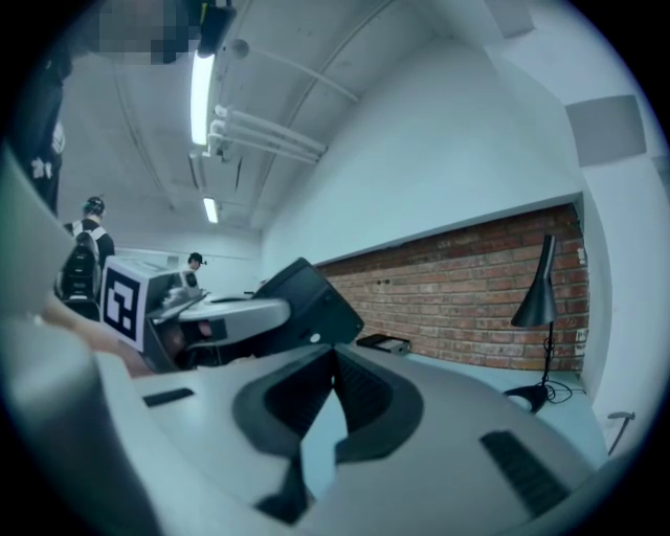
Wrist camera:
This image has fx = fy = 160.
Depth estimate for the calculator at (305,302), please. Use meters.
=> Approximately 0.163 m
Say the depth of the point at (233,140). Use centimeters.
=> Approximately 127.0 cm
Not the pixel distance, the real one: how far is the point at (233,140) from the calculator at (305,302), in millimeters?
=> Approximately 2149 mm
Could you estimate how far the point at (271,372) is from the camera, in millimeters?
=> Approximately 64 mm
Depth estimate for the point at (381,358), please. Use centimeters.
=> Approximately 8.3 cm
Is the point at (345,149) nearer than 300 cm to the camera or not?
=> Yes
